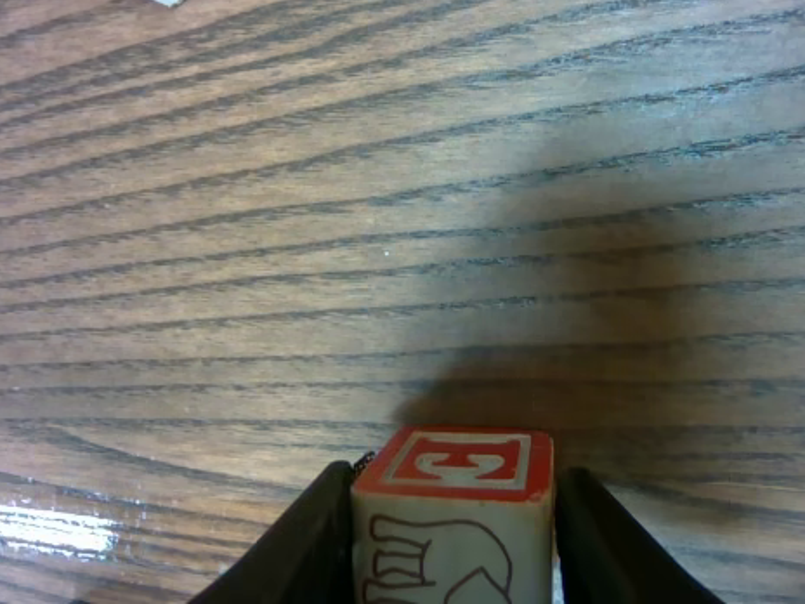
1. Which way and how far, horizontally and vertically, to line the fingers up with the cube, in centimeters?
left 0.3 and up 1.1
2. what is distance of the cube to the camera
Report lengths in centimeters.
8.2
